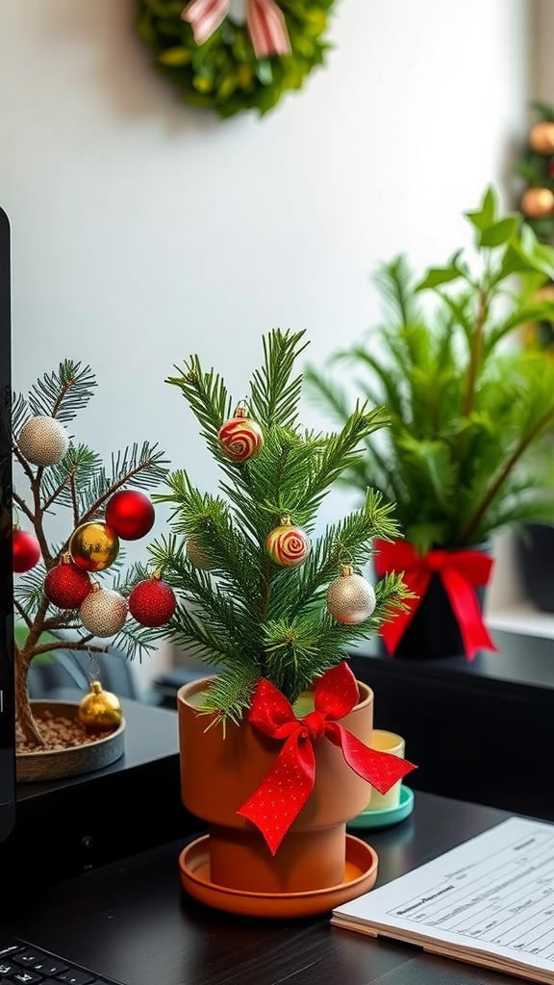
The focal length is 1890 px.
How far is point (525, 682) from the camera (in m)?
1.76
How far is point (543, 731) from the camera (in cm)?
175.3
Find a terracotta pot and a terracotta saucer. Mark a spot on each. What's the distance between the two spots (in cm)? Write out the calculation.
Terracotta pot: pixel (242, 775), depth ≈ 119.3 cm
Terracotta saucer: pixel (277, 901), depth ≈ 120.3 cm
Offset across the image ≈ 8.4 cm
Depth offset = 120.3 − 119.3 = 1.0 cm
Straight-line distance = √(offset across the image² + depth offset²) = √(8.4² + 1.0²) = 8.5 cm
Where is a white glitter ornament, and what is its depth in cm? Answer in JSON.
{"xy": [350, 598], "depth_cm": 117.8}
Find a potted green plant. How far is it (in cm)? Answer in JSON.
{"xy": [273, 645], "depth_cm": 119.4}
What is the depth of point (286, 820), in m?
1.16
